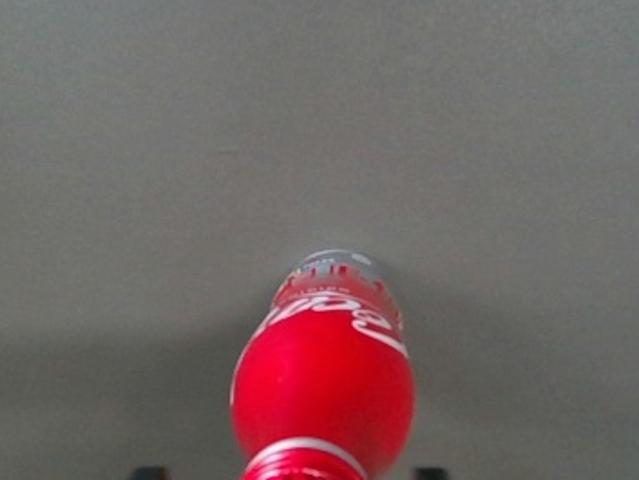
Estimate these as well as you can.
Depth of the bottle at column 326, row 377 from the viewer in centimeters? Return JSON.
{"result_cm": 16.9}
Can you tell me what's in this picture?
A red Coca-Cola bottle is seen from its neck end against a plain grey surface, with two dark, blurry tips at the bottom edge.
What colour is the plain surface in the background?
The surface is grey.
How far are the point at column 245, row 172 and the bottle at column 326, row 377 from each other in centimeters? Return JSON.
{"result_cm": 13.9}
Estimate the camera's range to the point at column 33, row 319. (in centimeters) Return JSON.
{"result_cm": 30.2}
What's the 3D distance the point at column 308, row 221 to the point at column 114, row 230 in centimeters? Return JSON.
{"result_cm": 8.2}
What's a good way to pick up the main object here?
Grip it gently but firmly around the body so it doesn't slip or get squashed.
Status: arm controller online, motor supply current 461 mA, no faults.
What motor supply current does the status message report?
461 mA
